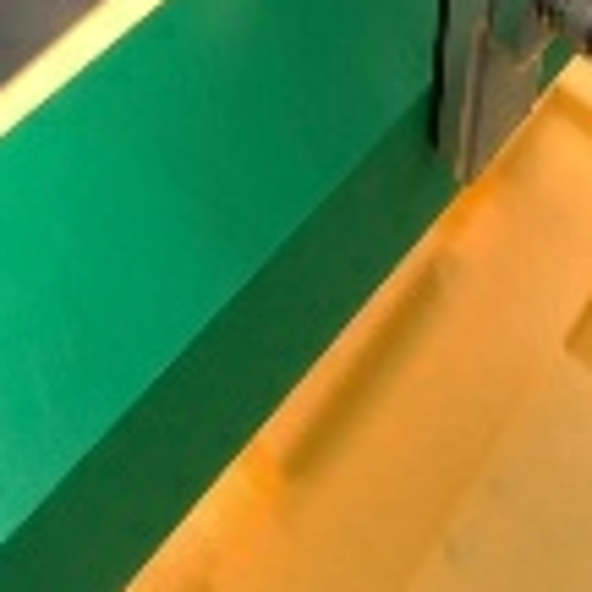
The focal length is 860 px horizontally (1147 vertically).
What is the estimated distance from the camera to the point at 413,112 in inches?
4.77

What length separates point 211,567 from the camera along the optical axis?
0.715 ft

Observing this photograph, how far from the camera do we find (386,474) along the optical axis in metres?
0.228

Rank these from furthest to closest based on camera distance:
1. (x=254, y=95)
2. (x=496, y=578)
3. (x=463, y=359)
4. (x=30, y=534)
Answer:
(x=463, y=359) > (x=496, y=578) > (x=254, y=95) > (x=30, y=534)

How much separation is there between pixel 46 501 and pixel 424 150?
0.066m

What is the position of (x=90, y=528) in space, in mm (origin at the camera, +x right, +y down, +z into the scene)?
(-25, 21, 107)

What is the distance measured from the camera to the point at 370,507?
0.224m

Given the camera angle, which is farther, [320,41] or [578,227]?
[578,227]

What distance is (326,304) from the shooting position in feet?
0.424

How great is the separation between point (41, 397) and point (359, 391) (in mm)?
145

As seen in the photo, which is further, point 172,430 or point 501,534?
point 501,534

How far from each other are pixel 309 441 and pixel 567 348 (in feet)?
0.267

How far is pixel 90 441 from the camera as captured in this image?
10.0 centimetres

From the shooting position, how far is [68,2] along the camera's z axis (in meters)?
0.369

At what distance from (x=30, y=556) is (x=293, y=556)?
0.410 feet

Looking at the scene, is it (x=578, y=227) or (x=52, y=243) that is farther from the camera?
(x=578, y=227)

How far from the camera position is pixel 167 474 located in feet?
0.381

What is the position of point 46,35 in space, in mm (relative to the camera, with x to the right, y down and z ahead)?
(-105, -83, 360)

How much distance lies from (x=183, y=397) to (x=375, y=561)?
120mm

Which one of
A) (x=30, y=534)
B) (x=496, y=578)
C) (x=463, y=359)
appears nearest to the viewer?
(x=30, y=534)

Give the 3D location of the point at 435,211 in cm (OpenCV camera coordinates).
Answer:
(2.4, -1.1, 14.3)

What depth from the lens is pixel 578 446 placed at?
22.1 cm

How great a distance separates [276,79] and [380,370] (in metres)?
0.129
